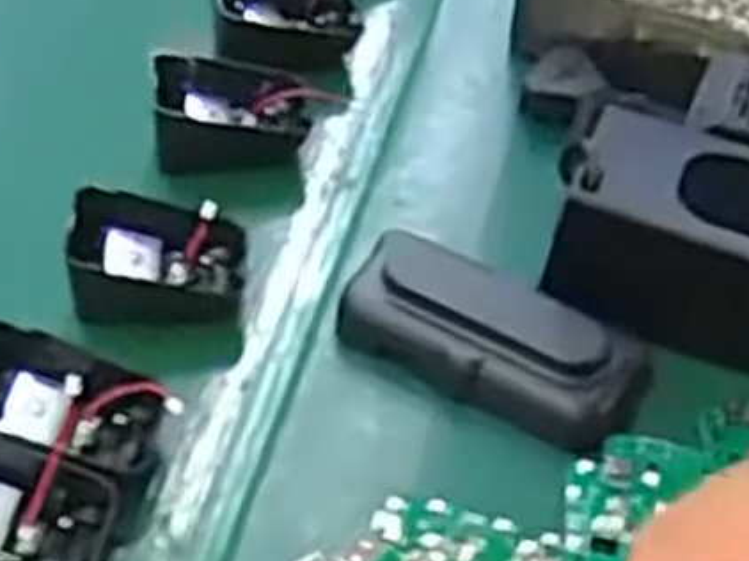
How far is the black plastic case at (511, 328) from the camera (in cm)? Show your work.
Edges: (352, 275), (632, 412)
True span ≈ 11.1 cm
Apparent span = √((632 − 352)² + (412 − 275)²) = 312 px
Focal length ≈ 1410 px
Distance from the camera = focal length × true span ÷ apparent span = 1410 × 11.1 ÷ 312 = 50.2 cm
